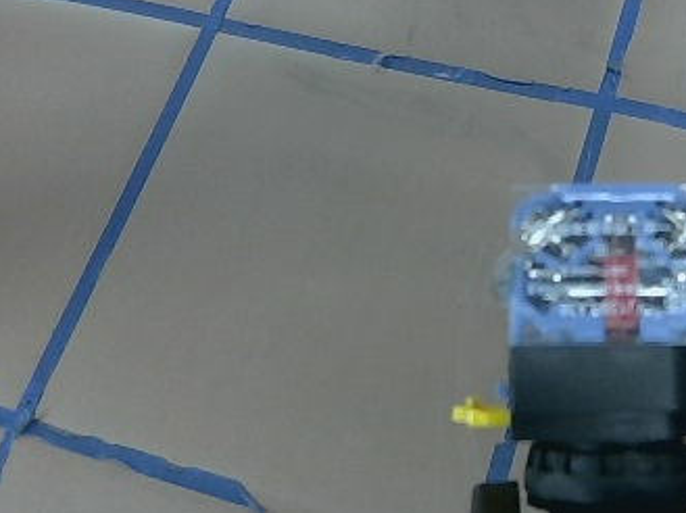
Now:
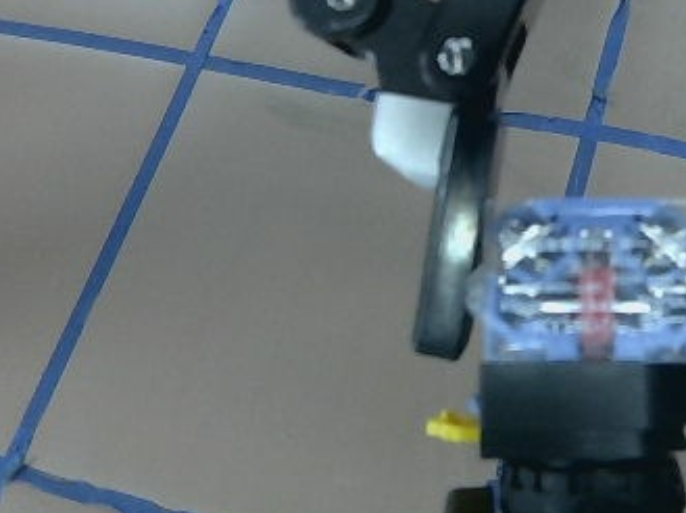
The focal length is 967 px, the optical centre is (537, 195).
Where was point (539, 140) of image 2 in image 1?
[553, 110]
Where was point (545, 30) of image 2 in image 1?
[560, 2]
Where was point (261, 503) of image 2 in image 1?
[271, 461]
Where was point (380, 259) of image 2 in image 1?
[393, 225]
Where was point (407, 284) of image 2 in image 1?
[419, 250]
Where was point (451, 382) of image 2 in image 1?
[462, 347]
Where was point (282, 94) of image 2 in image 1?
[297, 59]
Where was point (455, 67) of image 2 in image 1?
moved
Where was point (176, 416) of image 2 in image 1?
[187, 374]
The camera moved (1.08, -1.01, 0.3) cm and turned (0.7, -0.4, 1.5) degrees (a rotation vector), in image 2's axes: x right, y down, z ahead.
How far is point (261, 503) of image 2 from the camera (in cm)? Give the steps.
Same point in image 1: (271, 461)
Lens distortion: small
With the camera's turn undone = (271, 461) rotated by (-0.7, 0.4, -1.5) degrees = (285, 480)
Disparity in x = 285 - 261 = 24 px
Pixels from centre = 285 - 537 = -252 px
Depth = (focal length * move right - pixels from centre * move ahead) / disparity = (967 * 1.08 - (-252) * 0.3) / 24 = (1044.36 - (-75.6)) / 24 = 1119.96 / 24 = 46.7 cm
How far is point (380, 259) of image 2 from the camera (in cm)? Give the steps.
Same point in image 1: (393, 225)
Lens distortion: small
With the camera's turn undone = (393, 225) rotated by (-0.7, 0.4, -1.5) degrees = (401, 240)
Disparity in x = 401 - 380 = 21 px
Pixels from centre = 401 - 537 = -136 px
Depth = (focal length * move right - pixels from centre * move ahead) / disparity = (967 * 1.08 - (-136) * 0.3) / 21 = (1044.36 - (-40.8)) / 21 = 1085.16 / 21 = 51.7 cm
